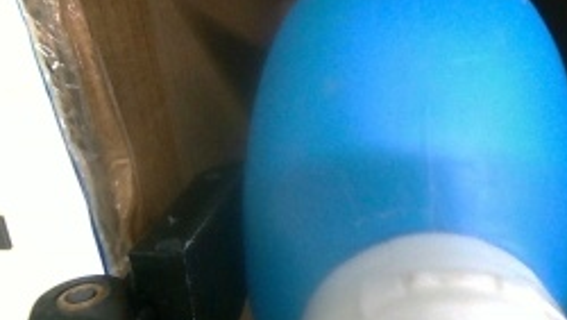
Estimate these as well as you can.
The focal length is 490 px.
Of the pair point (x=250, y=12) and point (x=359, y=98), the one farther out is point (x=250, y=12).
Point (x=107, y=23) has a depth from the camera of 77 mm.
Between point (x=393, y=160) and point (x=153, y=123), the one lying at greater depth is point (x=153, y=123).
